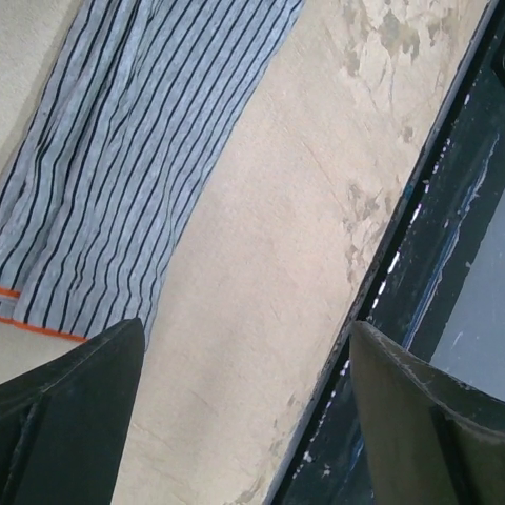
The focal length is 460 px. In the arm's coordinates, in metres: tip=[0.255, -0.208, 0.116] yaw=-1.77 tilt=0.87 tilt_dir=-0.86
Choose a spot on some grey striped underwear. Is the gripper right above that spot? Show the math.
Grey striped underwear: at (59, 273)
Going straight down, the gripper lands at: (129, 269)
Gap right in the image: about -0.034 m
Gap up in the image: about 0.003 m
Image right, in the arm's axes = (cos(yaw), sin(yaw)) = (cos(-1.77), sin(-1.77)) = (-0.198, -0.980)
Image up, in the arm's axes = (-sin(yaw), cos(yaw)) = (0.980, -0.198)
Move = gap right * image right + gap up * image up = -0.034 * (-0.198, -0.980) + 0.003 * (0.980, -0.198) = (0.010, 0.033) m
Target = tip + move = (0.255, -0.208) + (0.010, 0.033) = (0.265, -0.175) m
Length of the move = sqrt(0.010^2 + 0.033^2) = 0.034 m
Lined up (within 0.02 m)? 0.034 >= 0.02, so no
